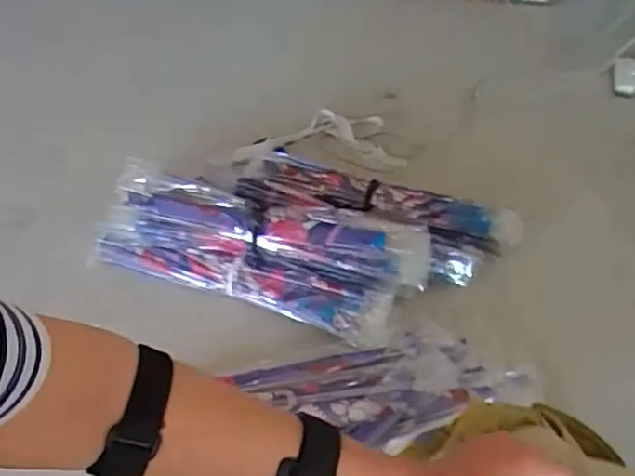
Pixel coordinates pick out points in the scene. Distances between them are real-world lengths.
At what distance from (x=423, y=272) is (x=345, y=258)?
159mm

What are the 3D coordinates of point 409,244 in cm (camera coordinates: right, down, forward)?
(18.3, 1.4, 121.2)

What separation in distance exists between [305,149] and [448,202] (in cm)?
47.4

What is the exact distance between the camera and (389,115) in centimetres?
182.4

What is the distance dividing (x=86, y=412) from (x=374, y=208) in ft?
3.94

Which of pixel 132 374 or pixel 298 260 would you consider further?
pixel 298 260

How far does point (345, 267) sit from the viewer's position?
1227 mm

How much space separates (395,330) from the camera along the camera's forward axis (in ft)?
3.93

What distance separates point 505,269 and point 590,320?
0.632 feet

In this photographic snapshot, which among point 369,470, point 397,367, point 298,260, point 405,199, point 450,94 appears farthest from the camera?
point 450,94

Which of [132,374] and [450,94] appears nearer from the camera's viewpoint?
[132,374]

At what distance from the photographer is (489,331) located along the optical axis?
48.56 inches

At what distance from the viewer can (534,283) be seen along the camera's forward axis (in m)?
1.27

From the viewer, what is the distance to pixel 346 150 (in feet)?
5.67

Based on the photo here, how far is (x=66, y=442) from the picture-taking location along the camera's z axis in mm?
319

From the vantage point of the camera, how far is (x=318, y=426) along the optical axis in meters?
0.37

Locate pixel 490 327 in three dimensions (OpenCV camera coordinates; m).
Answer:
(0.350, 0.181, 1.234)

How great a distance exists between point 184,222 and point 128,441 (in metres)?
0.99

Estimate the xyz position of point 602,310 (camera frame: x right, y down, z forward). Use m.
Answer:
(0.574, 0.145, 1.226)

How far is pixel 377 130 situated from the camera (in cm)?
183.8

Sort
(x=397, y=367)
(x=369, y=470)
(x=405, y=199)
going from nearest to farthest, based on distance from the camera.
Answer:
(x=369, y=470) → (x=397, y=367) → (x=405, y=199)

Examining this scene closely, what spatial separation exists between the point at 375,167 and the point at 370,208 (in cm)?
25.1

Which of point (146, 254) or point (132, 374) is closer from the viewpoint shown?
point (132, 374)
